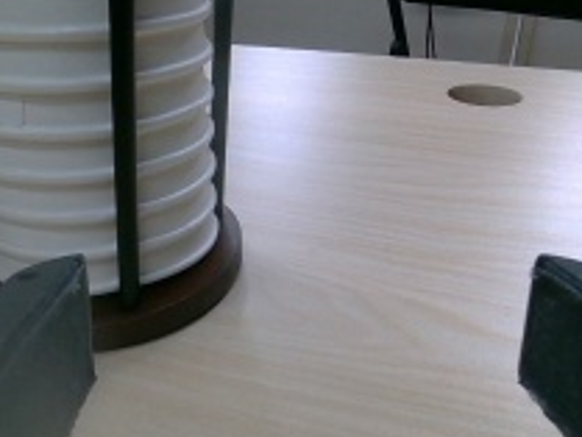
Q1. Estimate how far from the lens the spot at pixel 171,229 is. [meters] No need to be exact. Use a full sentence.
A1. Seen from the camera, the spot at pixel 171,229 lies at a depth of 0.20m.

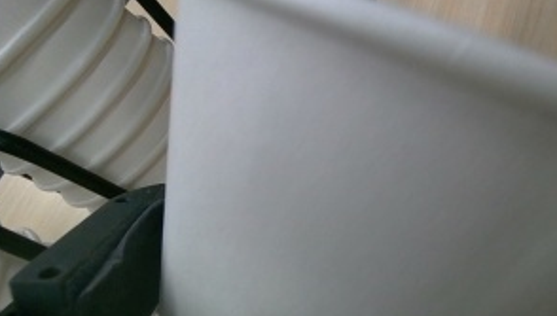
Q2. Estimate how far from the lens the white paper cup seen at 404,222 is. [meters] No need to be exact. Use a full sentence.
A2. Seen from the camera, the white paper cup seen at 404,222 lies at a depth of 0.05m.

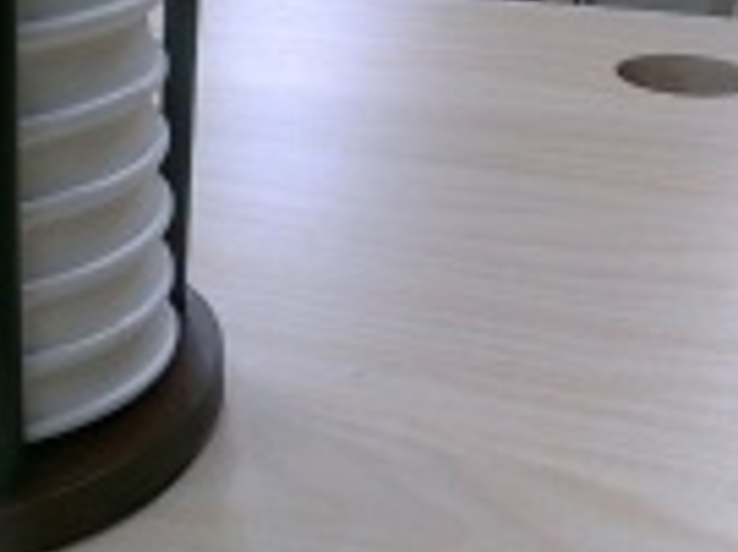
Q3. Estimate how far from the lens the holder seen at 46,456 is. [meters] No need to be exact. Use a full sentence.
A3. Seen from the camera, the holder seen at 46,456 lies at a depth of 0.20m.

